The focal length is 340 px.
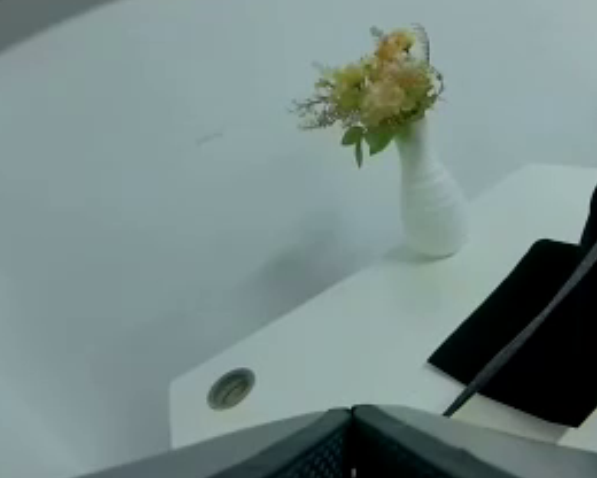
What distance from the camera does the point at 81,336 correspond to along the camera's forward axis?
0.579 metres

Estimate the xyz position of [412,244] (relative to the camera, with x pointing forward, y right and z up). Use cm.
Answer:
(49.3, 16.7, -0.8)

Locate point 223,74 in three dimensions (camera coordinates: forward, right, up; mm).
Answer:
(580, -136, 289)

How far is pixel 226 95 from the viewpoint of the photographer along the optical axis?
0.590 metres

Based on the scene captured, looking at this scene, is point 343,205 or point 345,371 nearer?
point 345,371

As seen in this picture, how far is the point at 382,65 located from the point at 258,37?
0.307m

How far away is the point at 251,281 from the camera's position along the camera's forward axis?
0.680m

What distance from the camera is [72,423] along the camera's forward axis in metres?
0.596

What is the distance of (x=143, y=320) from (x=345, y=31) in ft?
2.249

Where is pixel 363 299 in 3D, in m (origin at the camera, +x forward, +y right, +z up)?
(0.472, 0.090, -0.085)

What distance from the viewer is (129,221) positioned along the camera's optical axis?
57.8 centimetres

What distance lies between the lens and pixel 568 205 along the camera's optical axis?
0.442m

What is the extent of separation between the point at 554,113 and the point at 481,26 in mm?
438

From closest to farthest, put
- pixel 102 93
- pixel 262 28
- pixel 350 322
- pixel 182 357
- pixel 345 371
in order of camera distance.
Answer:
pixel 345 371, pixel 350 322, pixel 102 93, pixel 262 28, pixel 182 357

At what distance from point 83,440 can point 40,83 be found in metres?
0.669

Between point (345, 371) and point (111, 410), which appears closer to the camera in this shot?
point (345, 371)

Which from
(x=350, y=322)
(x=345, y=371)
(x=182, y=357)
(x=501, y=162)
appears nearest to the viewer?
(x=345, y=371)

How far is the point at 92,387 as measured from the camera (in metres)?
0.601

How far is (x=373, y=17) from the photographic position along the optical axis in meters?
0.651

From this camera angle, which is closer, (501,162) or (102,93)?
(102,93)

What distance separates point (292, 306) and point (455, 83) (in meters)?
0.664

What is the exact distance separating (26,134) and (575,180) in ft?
3.050

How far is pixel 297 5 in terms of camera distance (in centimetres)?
59.5
